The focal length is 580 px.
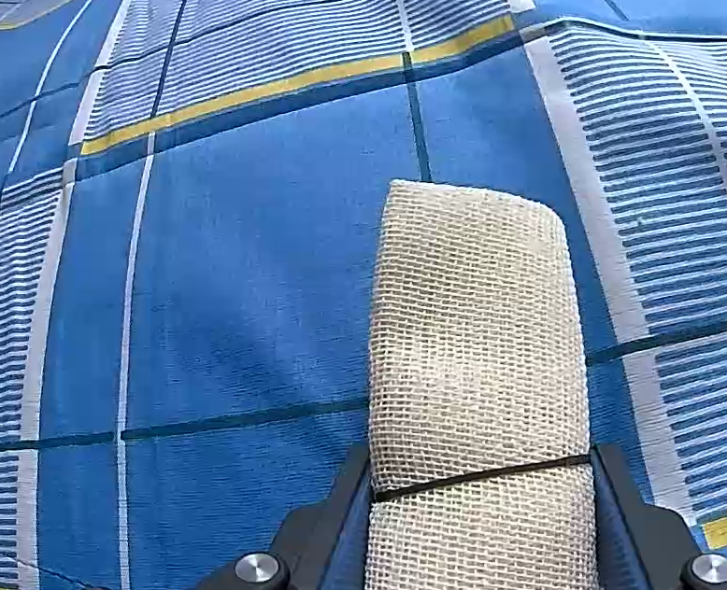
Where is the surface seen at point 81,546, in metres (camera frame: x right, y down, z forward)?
(-0.080, 0.066, 0.133)

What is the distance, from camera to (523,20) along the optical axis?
167mm

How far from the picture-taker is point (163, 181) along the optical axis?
0.18 m

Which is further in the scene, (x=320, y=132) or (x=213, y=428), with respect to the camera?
(x=320, y=132)

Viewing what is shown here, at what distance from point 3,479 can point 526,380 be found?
0.16m

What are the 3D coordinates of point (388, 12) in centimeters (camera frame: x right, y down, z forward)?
(0.5, -10.1, 18.9)

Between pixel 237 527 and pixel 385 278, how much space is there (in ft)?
0.22

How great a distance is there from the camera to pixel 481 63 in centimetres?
16.7

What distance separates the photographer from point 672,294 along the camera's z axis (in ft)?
0.41

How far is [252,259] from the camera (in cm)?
15.7

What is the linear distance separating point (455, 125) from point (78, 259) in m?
0.13

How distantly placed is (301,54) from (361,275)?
0.09m

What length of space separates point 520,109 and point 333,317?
80 millimetres

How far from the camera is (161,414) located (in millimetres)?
144

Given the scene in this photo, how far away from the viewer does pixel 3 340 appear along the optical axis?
0.560 feet

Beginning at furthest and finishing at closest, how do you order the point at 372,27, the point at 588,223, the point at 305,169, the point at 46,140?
the point at 46,140 → the point at 372,27 → the point at 305,169 → the point at 588,223

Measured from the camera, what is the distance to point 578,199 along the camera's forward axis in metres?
0.14

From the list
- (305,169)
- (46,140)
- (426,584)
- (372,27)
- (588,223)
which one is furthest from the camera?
(46,140)

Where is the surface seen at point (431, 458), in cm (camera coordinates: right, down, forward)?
(1.2, 3.0, 10.2)

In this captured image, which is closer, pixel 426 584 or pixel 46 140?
pixel 426 584

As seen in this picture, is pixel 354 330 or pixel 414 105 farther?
pixel 414 105

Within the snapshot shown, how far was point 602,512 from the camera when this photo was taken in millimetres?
90

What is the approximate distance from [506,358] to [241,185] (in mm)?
100
